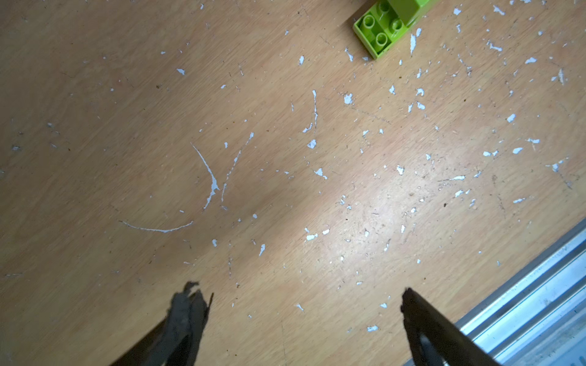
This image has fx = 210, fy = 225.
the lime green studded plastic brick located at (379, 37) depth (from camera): 16.4 cm
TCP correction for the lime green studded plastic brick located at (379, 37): 6.3 cm right, 11.3 cm up
